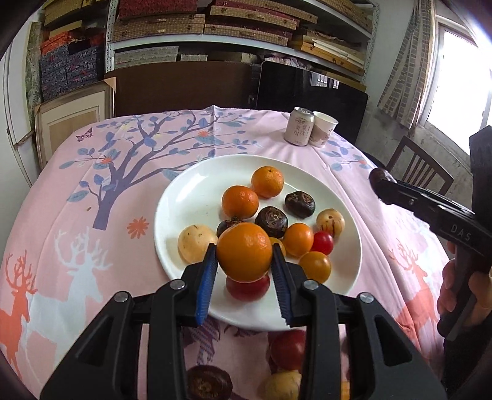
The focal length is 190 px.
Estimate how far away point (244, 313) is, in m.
0.149
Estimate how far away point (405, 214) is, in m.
0.315
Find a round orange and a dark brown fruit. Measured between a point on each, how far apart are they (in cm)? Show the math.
Round orange: pixel (243, 246), depth ≈ 10.2 cm
Dark brown fruit: pixel (299, 203), depth ≈ 25.2 cm
Difference in the image plane ≈ 8.1 cm
Depth difference = 25.2 − 10.2 = 15.0 cm
Distance = √(difference in the image plane² + depth difference²) = √(8.1² + 15.0²) = 17.0 cm
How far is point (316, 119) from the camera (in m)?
0.424
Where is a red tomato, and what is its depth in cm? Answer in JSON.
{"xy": [253, 290], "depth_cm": 14.9}
